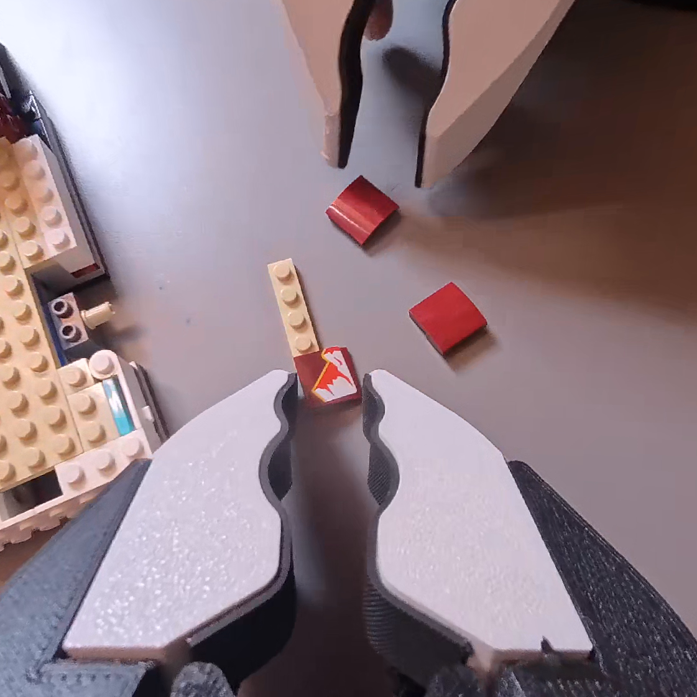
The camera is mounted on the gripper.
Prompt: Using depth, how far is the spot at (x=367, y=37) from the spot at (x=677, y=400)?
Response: Roughly 0.153 m in a straight line.

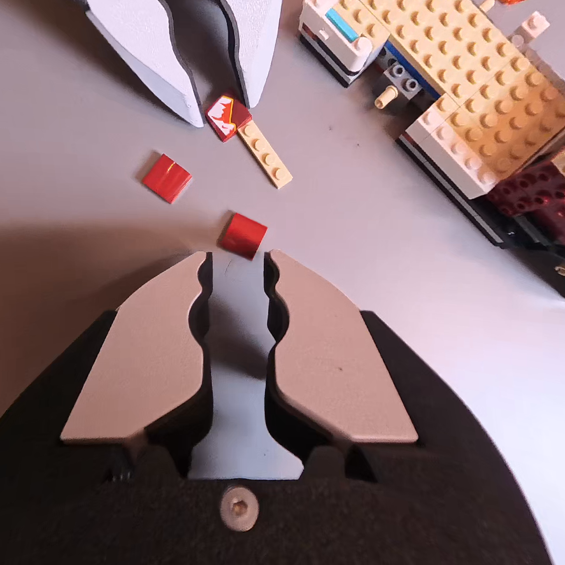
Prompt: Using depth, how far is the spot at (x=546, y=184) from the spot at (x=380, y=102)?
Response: Roughly 0.069 m in a straight line.

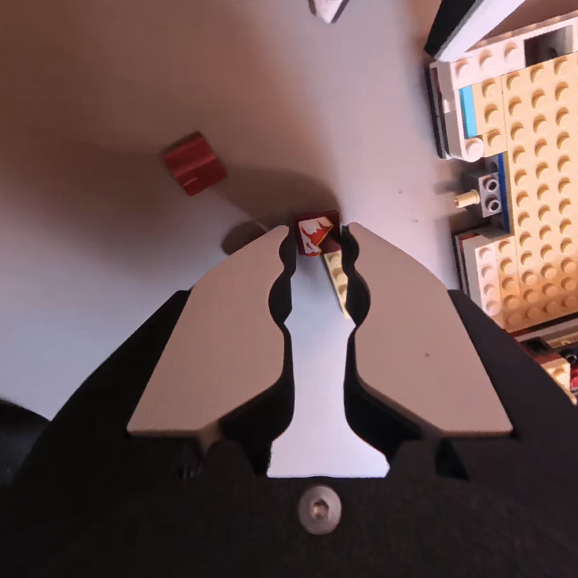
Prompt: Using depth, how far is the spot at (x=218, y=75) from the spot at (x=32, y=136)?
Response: Roughly 0.067 m in a straight line.

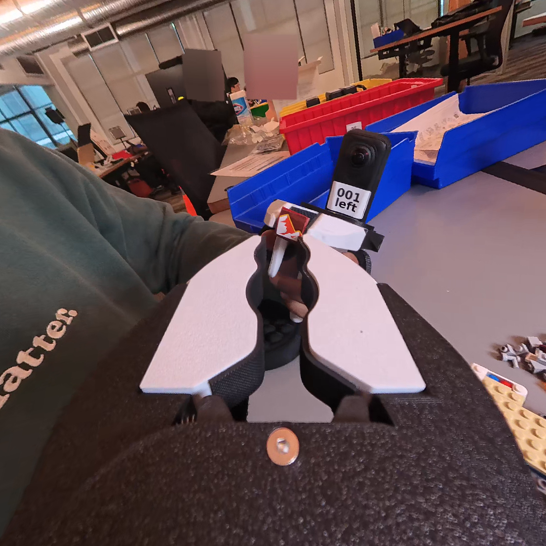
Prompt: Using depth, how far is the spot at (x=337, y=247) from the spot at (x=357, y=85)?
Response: Roughly 1.272 m in a straight line.

